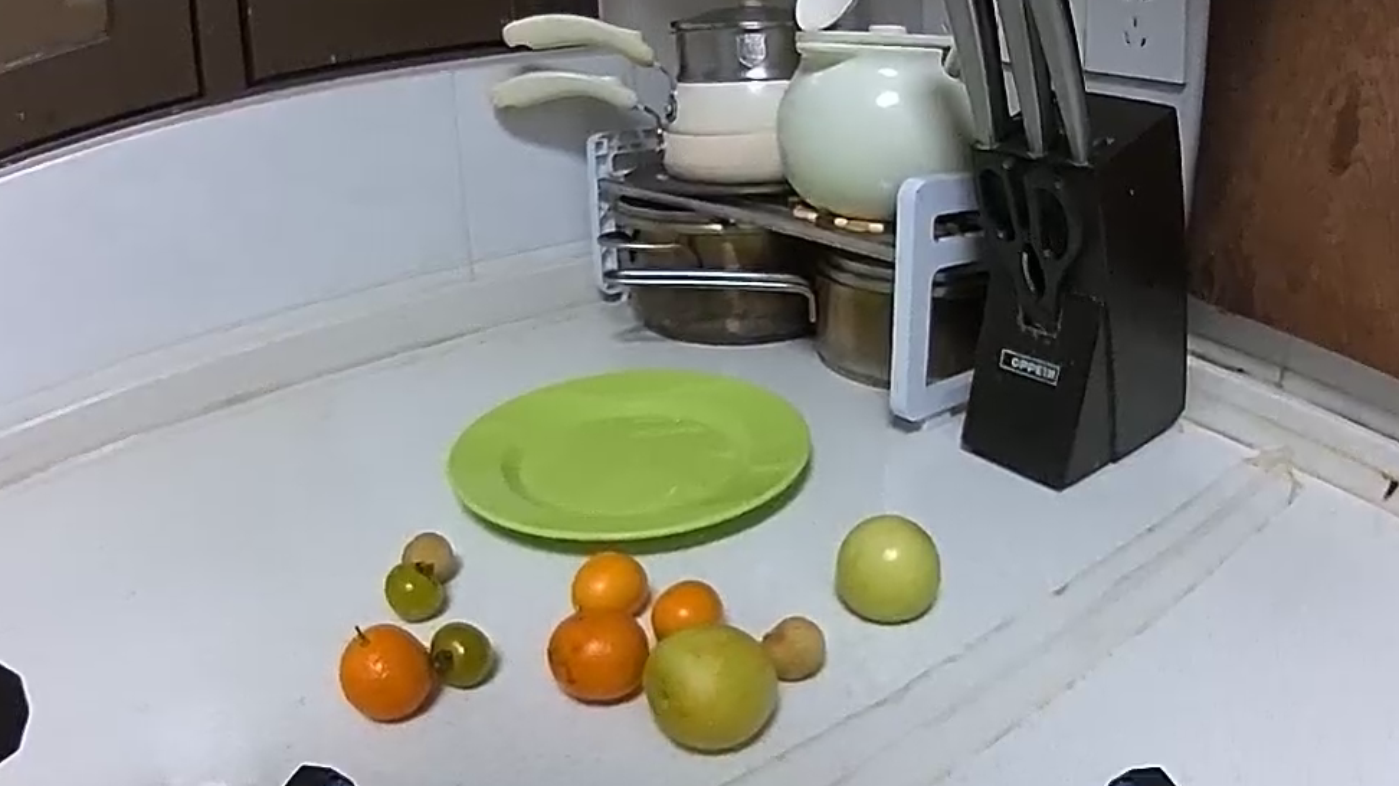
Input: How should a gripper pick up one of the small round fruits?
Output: Close gently around its sides so that it doesn't get squashed or roll away.
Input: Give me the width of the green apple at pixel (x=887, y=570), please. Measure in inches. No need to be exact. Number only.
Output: 2
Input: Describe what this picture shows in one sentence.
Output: Orange, green and tan round fruits lie on a white kitchen counter near a green plate, with pots on a corner rack and a black knife block behind.
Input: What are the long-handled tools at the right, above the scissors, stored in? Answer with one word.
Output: Block
